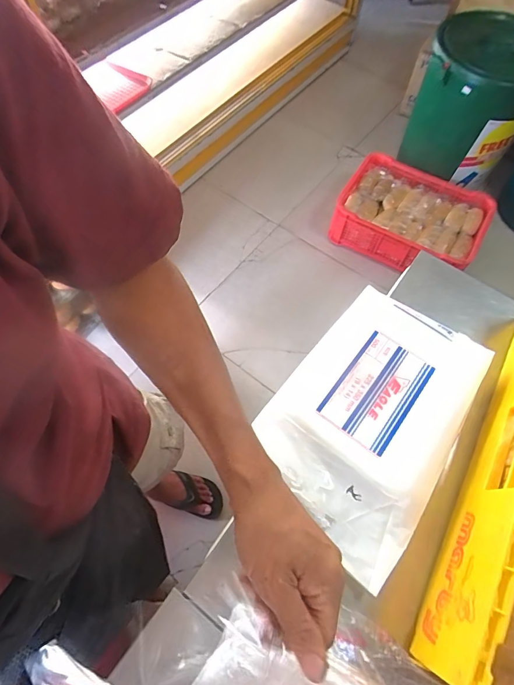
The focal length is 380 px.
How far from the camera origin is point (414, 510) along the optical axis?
441 mm

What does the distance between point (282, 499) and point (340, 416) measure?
0.22 metres

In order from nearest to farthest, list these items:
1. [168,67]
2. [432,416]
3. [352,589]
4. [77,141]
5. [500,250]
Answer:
1. [77,141]
2. [352,589]
3. [432,416]
4. [168,67]
5. [500,250]

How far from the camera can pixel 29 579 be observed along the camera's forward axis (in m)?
0.24

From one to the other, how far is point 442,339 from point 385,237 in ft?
2.96

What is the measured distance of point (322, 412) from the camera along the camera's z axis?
0.49 meters

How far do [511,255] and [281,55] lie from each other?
1438mm

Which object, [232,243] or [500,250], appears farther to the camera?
[500,250]

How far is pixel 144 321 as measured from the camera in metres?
0.31

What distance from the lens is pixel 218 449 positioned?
0.984ft

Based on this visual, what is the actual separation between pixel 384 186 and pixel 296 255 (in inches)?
15.52

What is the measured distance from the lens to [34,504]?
9.71 inches

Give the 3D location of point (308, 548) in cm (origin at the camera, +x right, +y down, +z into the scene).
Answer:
(3.6, 14.6, 27.1)

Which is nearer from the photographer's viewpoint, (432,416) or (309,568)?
(309,568)

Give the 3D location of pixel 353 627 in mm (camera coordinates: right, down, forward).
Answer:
(101, 297, 401)

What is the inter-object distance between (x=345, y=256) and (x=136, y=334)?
1.28m

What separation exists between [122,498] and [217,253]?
1183 millimetres

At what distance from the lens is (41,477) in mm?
252

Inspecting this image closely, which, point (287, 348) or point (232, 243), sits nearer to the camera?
point (287, 348)

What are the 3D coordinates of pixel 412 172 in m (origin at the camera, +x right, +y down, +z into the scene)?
(0.563, -0.618, 1.391)

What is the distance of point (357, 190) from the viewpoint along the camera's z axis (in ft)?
4.57

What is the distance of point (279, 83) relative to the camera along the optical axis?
184.5 centimetres

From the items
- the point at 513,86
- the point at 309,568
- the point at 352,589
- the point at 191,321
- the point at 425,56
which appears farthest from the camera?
the point at 425,56
